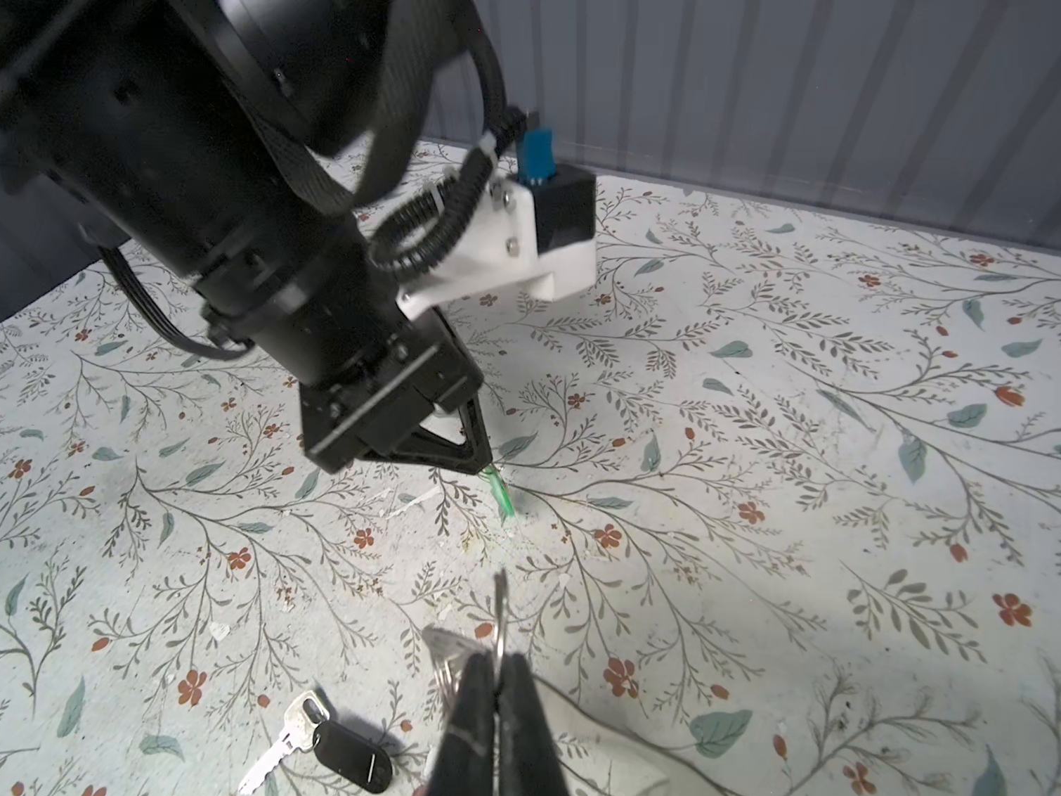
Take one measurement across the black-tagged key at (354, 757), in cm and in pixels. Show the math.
True size: about 4.7 cm
Opposite edges: (314, 734), (391, 779)
Size in pixels = sqrt((391 - 314)^2 + (779 - 734)^2) = 89 px
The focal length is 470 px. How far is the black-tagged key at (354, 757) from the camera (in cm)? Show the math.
Depth = focal length * true size / size in pixels = 470 * 4.7 / 89 = 24.8 cm
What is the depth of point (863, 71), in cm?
41.2
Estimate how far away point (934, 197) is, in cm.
44.3
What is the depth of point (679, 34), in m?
0.47
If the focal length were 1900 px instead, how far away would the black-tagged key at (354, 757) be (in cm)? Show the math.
Depth = focal length * true size / size in pixels = 1900 * 4.7 / 89 = 100.3 cm
